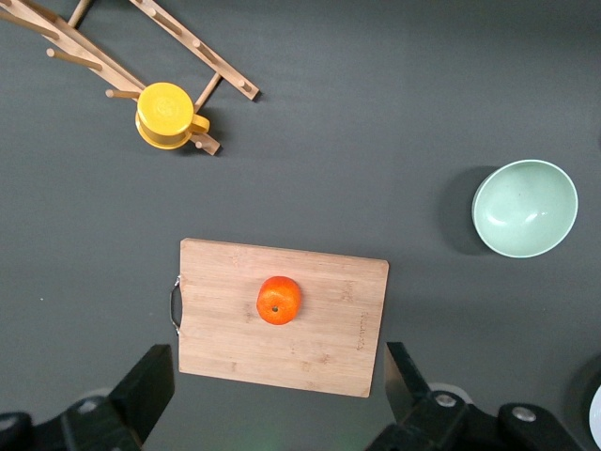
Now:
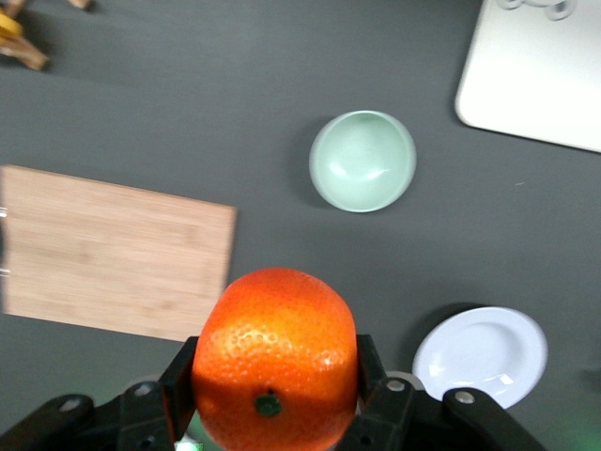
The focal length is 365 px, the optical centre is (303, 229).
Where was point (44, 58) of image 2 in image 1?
[218, 144]
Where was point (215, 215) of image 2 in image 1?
[371, 270]
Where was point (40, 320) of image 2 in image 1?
[207, 377]
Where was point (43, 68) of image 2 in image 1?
[217, 152]
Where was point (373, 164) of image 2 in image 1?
[528, 209]
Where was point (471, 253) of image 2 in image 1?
out of view
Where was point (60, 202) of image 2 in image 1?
[229, 268]
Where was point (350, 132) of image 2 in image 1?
[503, 179]
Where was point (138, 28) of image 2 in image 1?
[298, 108]
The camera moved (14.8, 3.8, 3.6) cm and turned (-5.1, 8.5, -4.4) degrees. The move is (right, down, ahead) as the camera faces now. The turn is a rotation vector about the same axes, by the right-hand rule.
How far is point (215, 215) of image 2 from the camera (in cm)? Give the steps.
In image 1: (371, 270)
Lens distortion: small
Corrected for the turn = (371, 270) rotated by (5.1, -8.5, 4.4) degrees = (314, 240)
Disparity in x = 314 - 215 = 99 px
Pixels from centre = 314 - 303 = 11 px
Depth = (focal length · move right - pixels from centre · move ahead) / disparity = (365 · 14.8 - 11 · 3.6) / 99 = (5402 - 39.6) / 99 = 5362.4 / 99 = 54.2 cm
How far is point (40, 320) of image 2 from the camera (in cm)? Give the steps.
In image 1: (207, 377)
Lens distortion: small
Corrected for the turn = (207, 377) rotated by (5.1, -8.5, 4.4) degrees = (140, 337)
Disparity in x = 140 - 40 = 100 px
Pixels from centre = 140 - 303 = -163 px
Depth = (focal length · move right - pixels from centre · move ahead) / disparity = (365 · 14.8 - (-163) · 3.6) / 100 = (5402 - (-586.8)) / 100 = 5988.8 / 100 = 59.9 cm
